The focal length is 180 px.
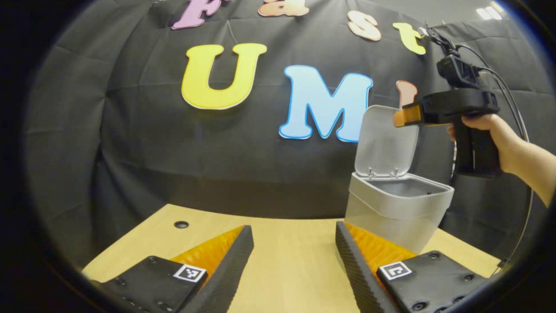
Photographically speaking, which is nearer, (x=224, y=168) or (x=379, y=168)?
(x=379, y=168)

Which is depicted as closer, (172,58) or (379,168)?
(379,168)

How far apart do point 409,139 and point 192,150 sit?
0.77 metres

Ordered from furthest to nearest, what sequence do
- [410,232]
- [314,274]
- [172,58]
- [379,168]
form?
[172,58] → [379,168] → [314,274] → [410,232]

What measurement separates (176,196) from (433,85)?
161.9cm

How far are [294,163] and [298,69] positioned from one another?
1.454 ft

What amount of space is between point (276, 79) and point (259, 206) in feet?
1.96

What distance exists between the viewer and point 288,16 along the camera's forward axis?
2.011 ft

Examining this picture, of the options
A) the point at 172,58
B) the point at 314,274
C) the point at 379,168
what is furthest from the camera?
the point at 172,58

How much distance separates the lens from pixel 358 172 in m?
0.45

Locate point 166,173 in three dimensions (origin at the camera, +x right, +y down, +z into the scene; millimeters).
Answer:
(-479, 87, 665)

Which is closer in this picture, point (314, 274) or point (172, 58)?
point (314, 274)

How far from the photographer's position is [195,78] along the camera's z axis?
0.61 m

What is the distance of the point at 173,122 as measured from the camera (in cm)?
63.6

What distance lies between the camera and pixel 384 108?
1.352 feet

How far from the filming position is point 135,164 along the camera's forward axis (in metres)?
0.64

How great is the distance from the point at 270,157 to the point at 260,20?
0.72 meters

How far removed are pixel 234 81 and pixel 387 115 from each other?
22.14 inches

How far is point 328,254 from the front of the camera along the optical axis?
1.500 ft

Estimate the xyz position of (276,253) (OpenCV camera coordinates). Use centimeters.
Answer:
(-1.0, 32.6, 46.7)

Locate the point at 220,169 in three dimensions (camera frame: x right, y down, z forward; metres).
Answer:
(-0.227, 0.060, 0.693)

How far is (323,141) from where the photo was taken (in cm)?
72.6

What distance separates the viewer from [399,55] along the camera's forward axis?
70.8 cm
